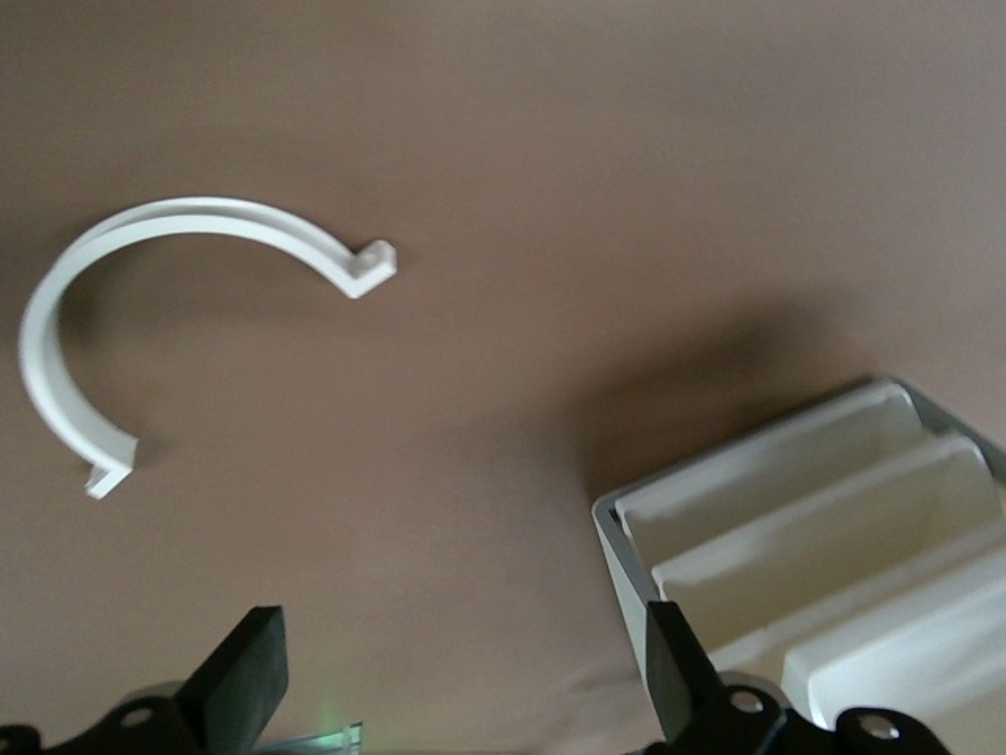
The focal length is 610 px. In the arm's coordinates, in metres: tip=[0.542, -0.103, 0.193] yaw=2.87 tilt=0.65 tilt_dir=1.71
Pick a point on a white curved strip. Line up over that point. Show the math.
White curved strip: at (74, 420)
Going straight down, the gripper lands at: (370, 277)
Error right in the picture ≈ -0.151 m
Error up in the picture ≈ -0.037 m
Picture right, in the arm's axes = (cos(yaw), sin(yaw)) = (cos(2.87), sin(2.87)) = (-0.963, 0.268)
Picture up, in the arm's axes = (-sin(yaw), cos(yaw)) = (-0.268, -0.963)
Move = error right * picture right + error up * picture up = -0.151 * (-0.963, 0.268) + (-0.037) * (-0.268, -0.963) = (0.155, -0.005) m
Target = tip + move = (0.542, -0.103) + (0.155, -0.005) = (0.697, -0.108) m
Distance to move = sqrt(0.155^2 + (-0.005)^2) = 0.155 m
Lined up to begin with (within 0.02 m)? 0.155 >= 0.02, so no
